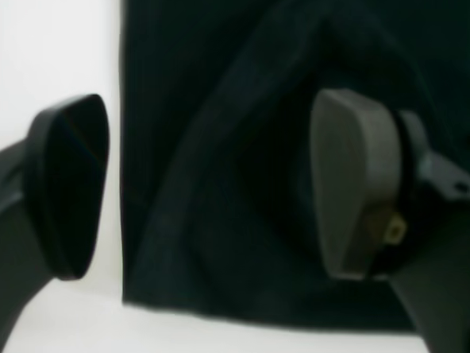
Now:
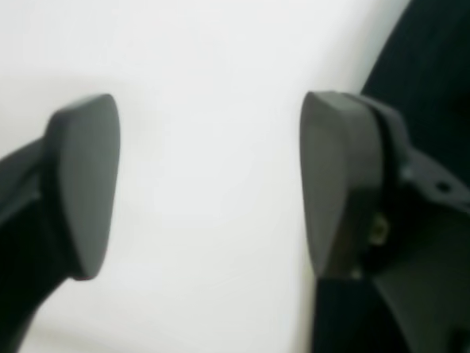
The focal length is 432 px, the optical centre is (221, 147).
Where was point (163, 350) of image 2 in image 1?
out of view
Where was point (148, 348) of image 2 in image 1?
out of view
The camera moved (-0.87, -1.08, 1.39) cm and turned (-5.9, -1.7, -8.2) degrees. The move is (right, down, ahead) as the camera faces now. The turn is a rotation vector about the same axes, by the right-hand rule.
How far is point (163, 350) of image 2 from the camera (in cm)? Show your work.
In image 1: out of view, so can't triangulate
Estimated depth: about 21.6 cm
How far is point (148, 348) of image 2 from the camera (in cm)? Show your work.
In image 1: out of view, so can't triangulate
Estimated depth: about 21.8 cm
